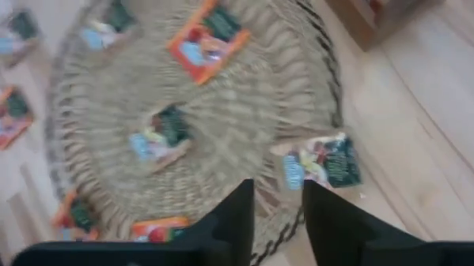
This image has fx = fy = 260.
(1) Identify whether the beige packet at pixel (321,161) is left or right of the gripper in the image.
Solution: right
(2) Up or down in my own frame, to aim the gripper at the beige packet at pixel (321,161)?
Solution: down
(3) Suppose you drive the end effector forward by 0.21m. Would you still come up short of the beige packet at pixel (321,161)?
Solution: no
